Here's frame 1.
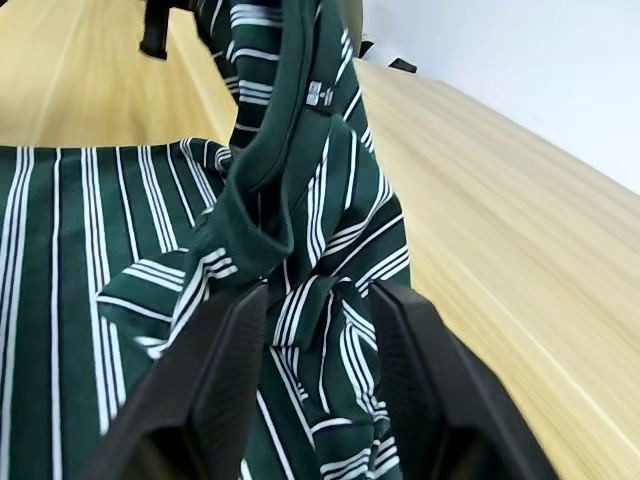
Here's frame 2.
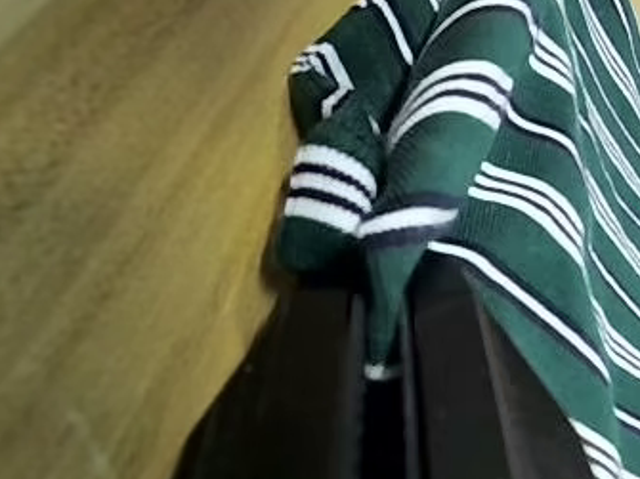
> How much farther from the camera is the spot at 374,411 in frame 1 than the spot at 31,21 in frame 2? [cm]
5.9
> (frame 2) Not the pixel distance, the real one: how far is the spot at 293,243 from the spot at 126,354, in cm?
2.8
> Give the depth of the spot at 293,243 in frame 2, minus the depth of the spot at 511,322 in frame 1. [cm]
-12.9
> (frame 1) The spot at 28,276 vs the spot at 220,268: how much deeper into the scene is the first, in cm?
4.7
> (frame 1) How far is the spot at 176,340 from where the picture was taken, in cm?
6.5
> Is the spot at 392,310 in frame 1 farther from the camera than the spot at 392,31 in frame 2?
No.
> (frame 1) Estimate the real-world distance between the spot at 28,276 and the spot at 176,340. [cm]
14.9
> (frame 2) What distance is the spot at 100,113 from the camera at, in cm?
8.4
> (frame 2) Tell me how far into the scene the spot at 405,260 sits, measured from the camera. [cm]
8.7
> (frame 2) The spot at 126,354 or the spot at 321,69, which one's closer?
spot at 126,354
